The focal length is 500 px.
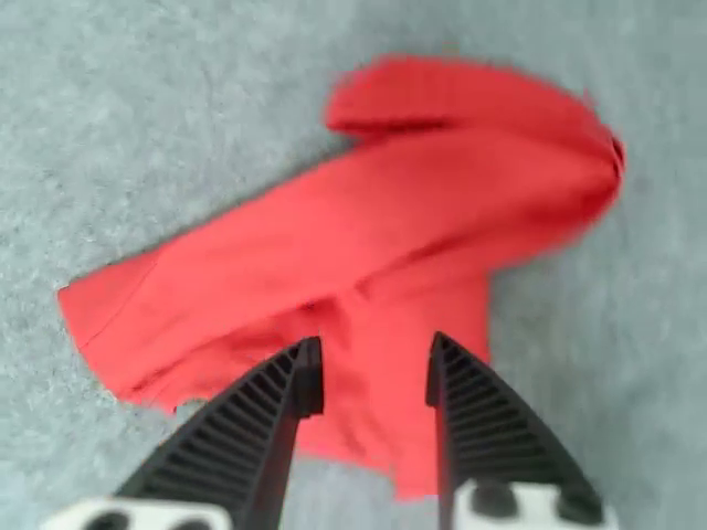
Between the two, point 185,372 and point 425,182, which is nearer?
point 425,182

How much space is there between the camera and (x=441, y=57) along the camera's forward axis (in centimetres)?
27.2

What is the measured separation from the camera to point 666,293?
25.4 centimetres

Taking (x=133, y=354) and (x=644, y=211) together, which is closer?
(x=644, y=211)

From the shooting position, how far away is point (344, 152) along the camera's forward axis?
282 mm

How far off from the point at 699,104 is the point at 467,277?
14.5 centimetres

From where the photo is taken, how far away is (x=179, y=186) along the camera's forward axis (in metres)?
0.30

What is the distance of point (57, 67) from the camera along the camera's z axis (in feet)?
1.03

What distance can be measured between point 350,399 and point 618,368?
142mm

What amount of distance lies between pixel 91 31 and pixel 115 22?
0.02 metres

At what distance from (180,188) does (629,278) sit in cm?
25.4

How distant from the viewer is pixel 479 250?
0.853ft

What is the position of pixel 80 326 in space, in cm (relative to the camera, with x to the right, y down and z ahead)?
(-16.4, 3.6, 30.3)

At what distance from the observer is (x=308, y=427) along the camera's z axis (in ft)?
0.94

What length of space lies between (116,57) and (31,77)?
6.1 cm

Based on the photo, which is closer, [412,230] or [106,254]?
[412,230]

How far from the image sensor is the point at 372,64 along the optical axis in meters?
0.28

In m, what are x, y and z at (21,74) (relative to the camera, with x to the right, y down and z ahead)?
(-0.212, -0.123, 0.320)

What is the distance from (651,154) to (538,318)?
0.10 m

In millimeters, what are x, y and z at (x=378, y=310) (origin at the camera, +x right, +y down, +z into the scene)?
(15, 25, 274)

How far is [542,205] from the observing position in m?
0.25

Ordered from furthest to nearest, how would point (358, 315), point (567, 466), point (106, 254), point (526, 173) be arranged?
1. point (106, 254)
2. point (358, 315)
3. point (526, 173)
4. point (567, 466)

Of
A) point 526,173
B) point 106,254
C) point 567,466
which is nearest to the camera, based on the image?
point 567,466
